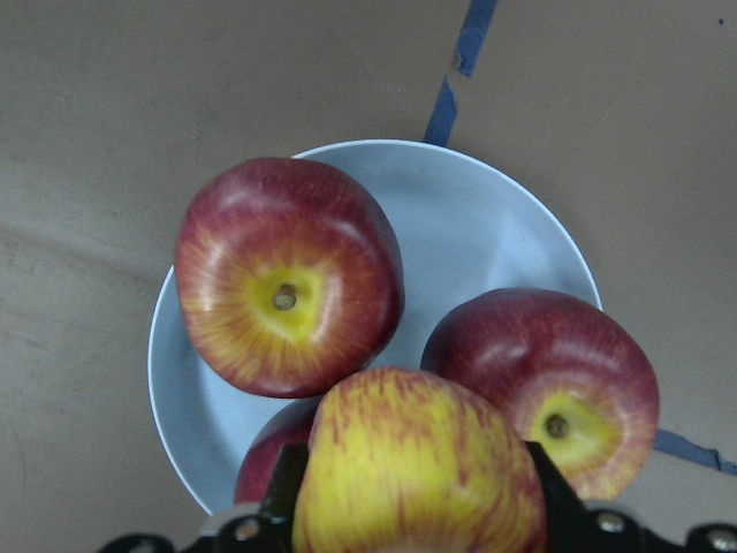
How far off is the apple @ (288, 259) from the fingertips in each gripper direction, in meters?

left 0.036 m; up 0.063 m; forward 0.002 m

